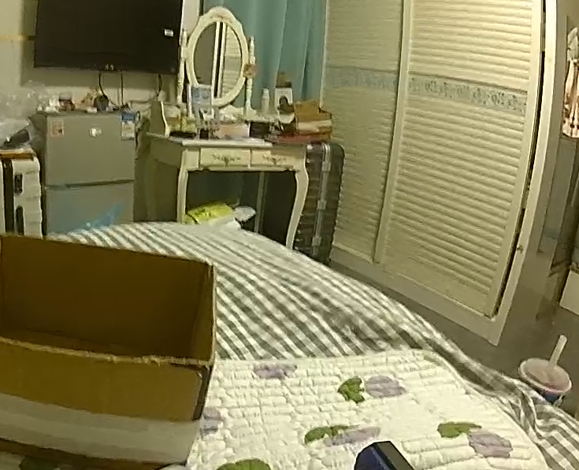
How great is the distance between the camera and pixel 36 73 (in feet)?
6.141

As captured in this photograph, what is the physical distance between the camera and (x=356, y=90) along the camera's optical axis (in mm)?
2728

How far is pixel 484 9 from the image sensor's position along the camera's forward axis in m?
2.024

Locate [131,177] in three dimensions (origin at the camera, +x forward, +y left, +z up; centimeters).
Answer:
(196.3, 65.1, 25.1)

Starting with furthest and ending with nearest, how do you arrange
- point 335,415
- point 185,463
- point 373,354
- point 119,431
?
point 373,354 → point 335,415 → point 185,463 → point 119,431

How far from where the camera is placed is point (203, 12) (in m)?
2.334

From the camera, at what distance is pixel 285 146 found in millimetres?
2392

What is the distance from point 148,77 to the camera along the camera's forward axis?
223.6 centimetres

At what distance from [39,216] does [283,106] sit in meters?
1.444

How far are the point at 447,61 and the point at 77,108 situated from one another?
5.722 ft

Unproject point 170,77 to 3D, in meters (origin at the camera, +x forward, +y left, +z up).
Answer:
(2.307, 0.557, 0.802)

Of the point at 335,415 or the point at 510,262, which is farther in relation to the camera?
the point at 510,262

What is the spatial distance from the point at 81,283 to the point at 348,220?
2.474 metres

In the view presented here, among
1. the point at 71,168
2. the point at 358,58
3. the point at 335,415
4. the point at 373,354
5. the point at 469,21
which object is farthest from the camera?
the point at 358,58

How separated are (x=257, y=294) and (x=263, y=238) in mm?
259

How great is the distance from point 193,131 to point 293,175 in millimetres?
584

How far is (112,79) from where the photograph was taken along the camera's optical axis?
211.4 centimetres

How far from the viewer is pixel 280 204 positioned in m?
2.640

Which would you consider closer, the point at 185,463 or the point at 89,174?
the point at 185,463

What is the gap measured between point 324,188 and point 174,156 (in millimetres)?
888

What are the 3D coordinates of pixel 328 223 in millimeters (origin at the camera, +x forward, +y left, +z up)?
(2726, -222, 64)

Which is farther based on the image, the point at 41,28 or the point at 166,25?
the point at 166,25

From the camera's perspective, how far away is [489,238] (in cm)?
218.4
